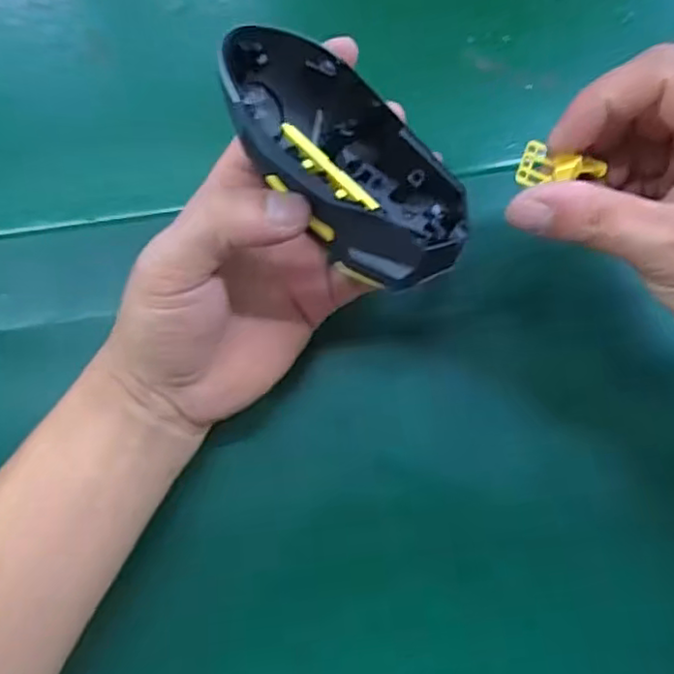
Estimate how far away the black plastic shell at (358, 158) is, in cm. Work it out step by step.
Opposite edges: (226, 34), (442, 273)
Real span ~ 13.0 cm
Span in pixels = sqrt((442 - 226)**2 + (273 - 34)**2) = 322 px
Focal length ~ 630 px
Distance from the camera = focal length * real span / span in pixels = 630 * 13.0 / 322 = 25.4 cm
